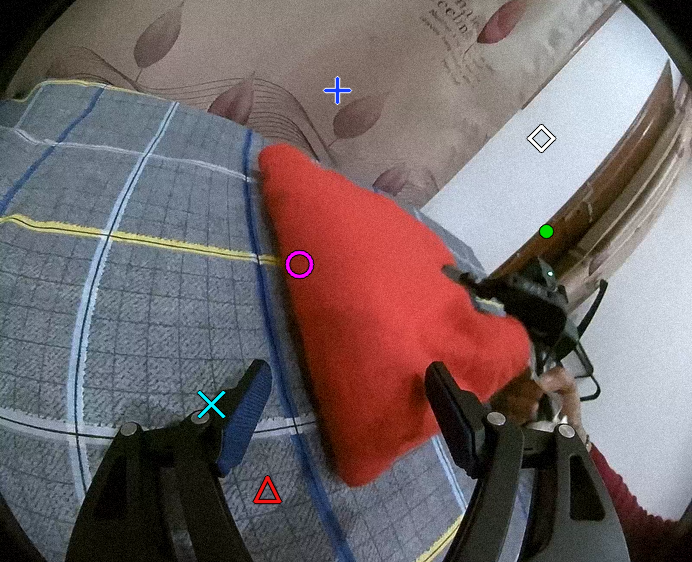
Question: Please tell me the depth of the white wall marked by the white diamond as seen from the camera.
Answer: Approx. 394 millimeters.

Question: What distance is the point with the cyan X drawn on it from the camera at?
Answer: Approx. 99 millimeters.

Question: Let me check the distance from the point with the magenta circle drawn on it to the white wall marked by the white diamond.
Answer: Approx. 605 millimeters.

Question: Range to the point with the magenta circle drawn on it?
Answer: Approx. 156 millimeters.

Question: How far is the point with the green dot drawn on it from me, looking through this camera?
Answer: Approx. 719 millimeters.

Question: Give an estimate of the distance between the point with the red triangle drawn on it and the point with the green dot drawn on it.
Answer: Approx. 1008 millimeters.

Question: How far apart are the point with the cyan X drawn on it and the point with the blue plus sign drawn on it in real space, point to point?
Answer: Approx. 338 millimeters.

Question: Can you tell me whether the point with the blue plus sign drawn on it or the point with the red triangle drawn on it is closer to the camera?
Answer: The point with the red triangle drawn on it.

